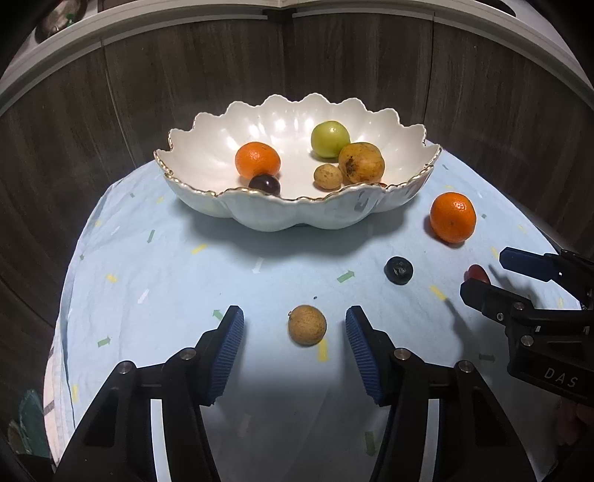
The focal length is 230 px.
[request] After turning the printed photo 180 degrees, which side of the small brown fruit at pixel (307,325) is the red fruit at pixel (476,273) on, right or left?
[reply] left
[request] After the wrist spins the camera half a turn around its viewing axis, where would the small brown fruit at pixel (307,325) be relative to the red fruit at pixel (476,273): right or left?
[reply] right
